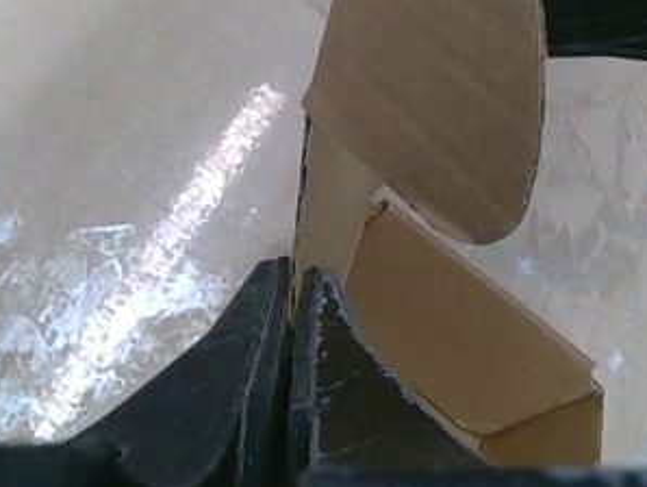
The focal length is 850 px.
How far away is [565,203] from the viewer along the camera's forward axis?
37.6 centimetres

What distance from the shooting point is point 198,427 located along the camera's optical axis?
0.082 meters

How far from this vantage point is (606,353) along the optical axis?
14.24 inches

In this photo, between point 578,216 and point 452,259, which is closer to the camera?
point 452,259

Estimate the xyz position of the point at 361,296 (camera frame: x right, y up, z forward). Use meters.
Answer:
(0.014, -0.018, 0.306)

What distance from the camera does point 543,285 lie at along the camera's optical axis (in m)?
0.363

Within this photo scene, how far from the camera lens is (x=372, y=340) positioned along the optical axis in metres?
0.318

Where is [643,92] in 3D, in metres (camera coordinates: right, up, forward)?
(0.155, 0.073, 0.400)

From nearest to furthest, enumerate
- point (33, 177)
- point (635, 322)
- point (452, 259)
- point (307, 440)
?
1. point (307, 440)
2. point (452, 259)
3. point (33, 177)
4. point (635, 322)

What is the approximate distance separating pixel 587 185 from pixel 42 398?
0.244 m

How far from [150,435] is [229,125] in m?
0.282

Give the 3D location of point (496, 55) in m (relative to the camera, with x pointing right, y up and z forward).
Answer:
(0.023, 0.025, 0.112)

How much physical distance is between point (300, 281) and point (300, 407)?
0.159ft

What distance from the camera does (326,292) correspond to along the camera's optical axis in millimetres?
127

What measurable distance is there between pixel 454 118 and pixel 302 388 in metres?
0.051

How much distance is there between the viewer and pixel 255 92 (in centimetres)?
35.8

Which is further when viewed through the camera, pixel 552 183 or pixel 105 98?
pixel 552 183

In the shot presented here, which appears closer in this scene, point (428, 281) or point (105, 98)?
point (428, 281)

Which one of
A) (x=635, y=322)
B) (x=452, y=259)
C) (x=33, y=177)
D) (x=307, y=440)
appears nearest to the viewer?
(x=307, y=440)

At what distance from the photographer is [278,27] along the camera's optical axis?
36.7 cm

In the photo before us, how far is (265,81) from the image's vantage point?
360 mm

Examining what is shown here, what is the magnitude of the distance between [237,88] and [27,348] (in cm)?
13.2
